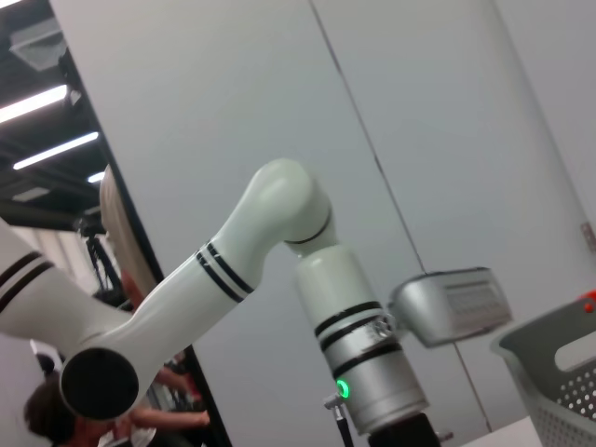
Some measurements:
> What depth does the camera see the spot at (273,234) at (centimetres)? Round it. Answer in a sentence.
In this image, the depth of the spot at (273,234) is roughly 50 cm.
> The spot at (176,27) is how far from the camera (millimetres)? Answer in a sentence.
The camera sees the spot at (176,27) at a depth of 972 mm.
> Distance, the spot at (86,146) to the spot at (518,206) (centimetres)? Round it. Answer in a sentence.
A straight line from the spot at (86,146) to the spot at (518,206) would be 422 cm long.
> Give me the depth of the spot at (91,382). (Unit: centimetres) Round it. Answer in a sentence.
In this image, the depth of the spot at (91,382) is roughly 49 cm.
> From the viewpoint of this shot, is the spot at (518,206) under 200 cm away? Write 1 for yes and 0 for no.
1
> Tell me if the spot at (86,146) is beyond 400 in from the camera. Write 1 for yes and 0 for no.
0
